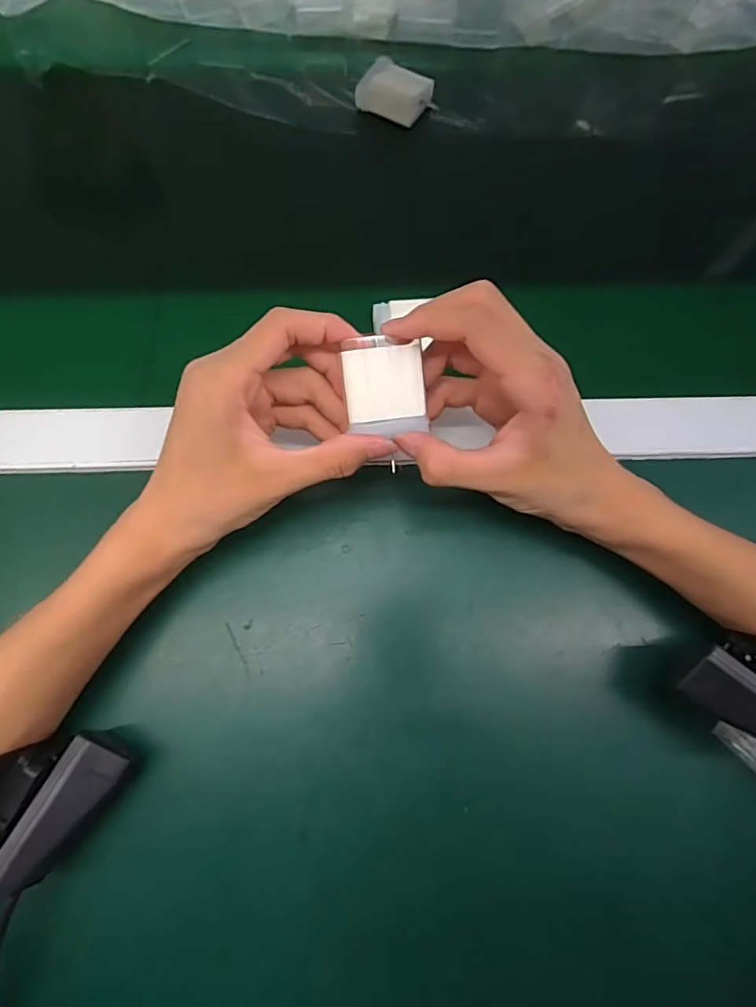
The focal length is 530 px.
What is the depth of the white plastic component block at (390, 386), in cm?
26.5
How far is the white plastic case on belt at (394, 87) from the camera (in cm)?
40.7
